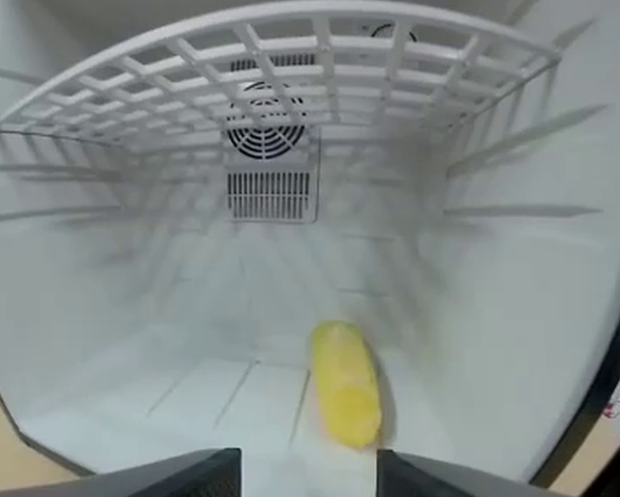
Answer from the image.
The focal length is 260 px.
<question>Say how far the round fan grille @ 267,154 is from the corn @ 345,382. Round it.</question>
<answer>0.22 m.</answer>
<question>When you look at this picture and think about how far things are from the camera, which would you say is nearer, point 512,429 or the corn @ 345,382?</question>
<answer>Point 512,429.</answer>
<question>How far is it from point 450,179 over to point 337,480? Round it.</question>
<answer>0.25 m.</answer>
